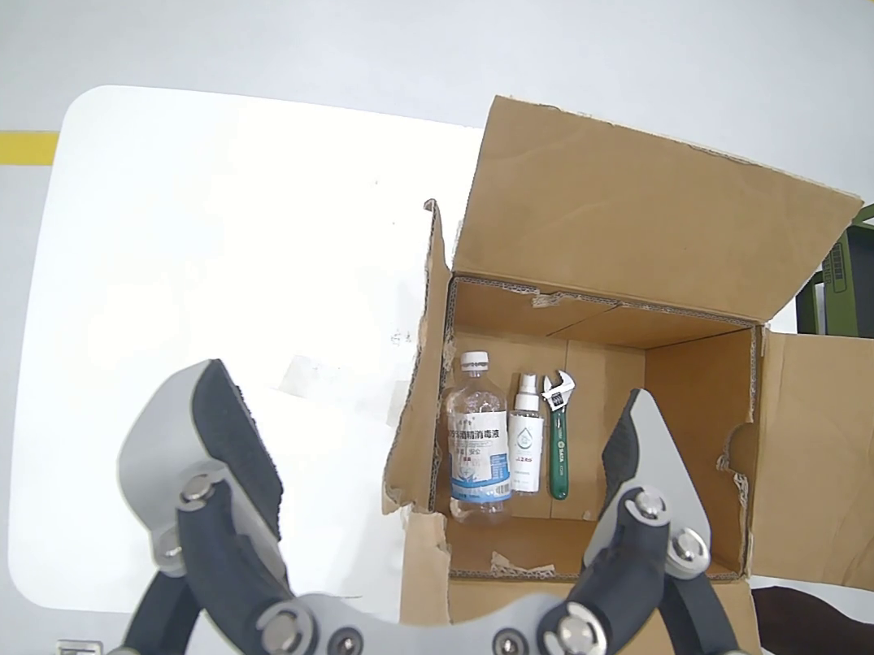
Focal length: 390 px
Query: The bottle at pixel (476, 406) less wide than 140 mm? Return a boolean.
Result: true
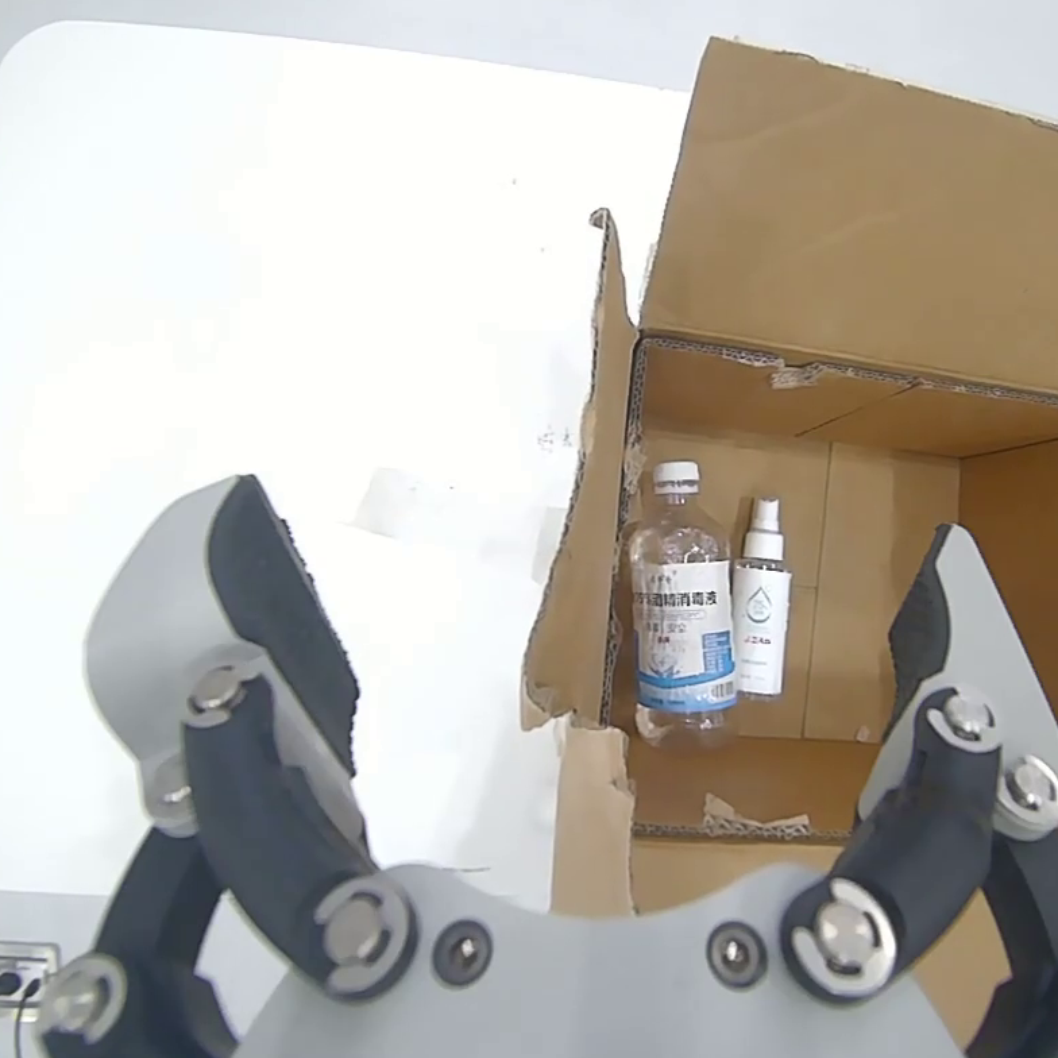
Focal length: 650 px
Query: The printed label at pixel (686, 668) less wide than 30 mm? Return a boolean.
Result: false
